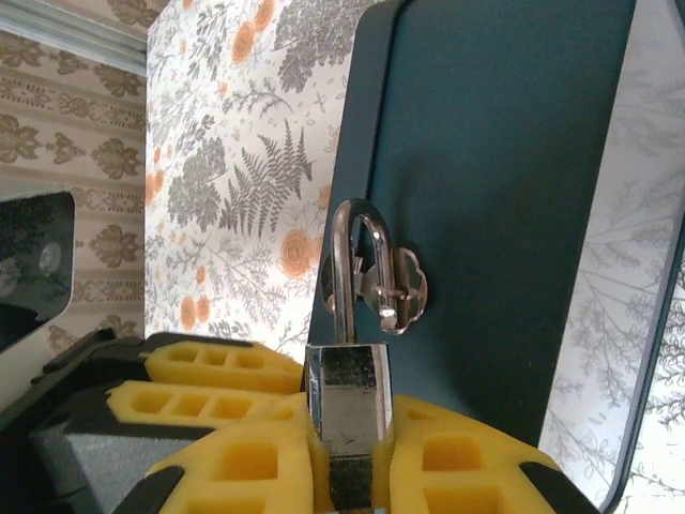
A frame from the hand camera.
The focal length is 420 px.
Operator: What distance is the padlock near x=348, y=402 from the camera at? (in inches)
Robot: 2.8 inches
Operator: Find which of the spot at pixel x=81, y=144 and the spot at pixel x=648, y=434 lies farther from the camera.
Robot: the spot at pixel x=81, y=144
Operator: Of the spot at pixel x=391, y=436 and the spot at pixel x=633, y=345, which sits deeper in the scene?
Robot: the spot at pixel x=633, y=345
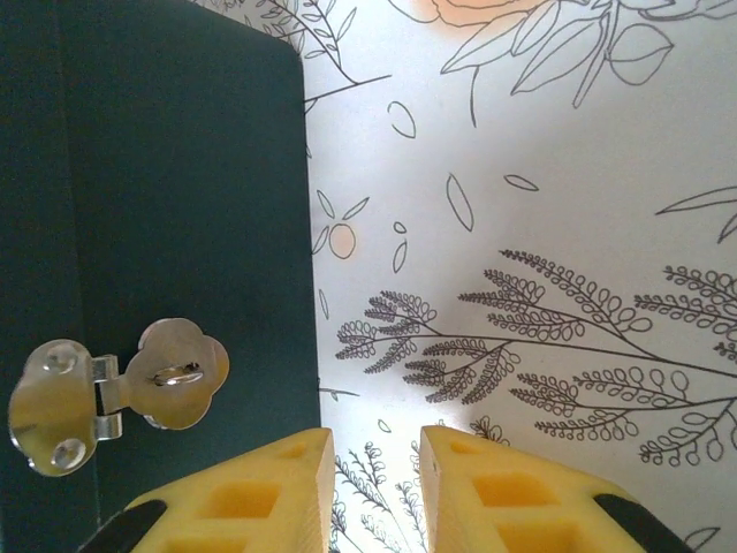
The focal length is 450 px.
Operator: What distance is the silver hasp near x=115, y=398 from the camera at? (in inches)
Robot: 3.2 inches
